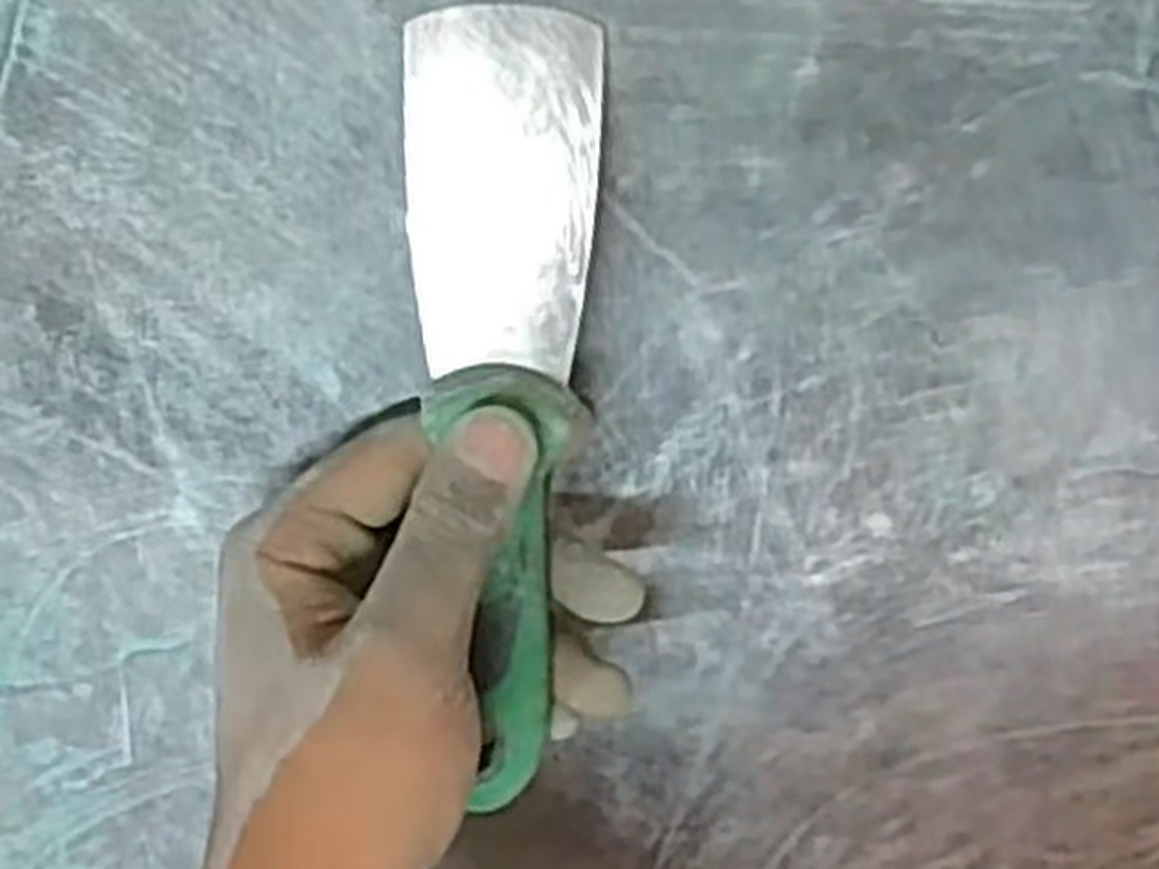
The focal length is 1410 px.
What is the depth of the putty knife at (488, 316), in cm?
30.4
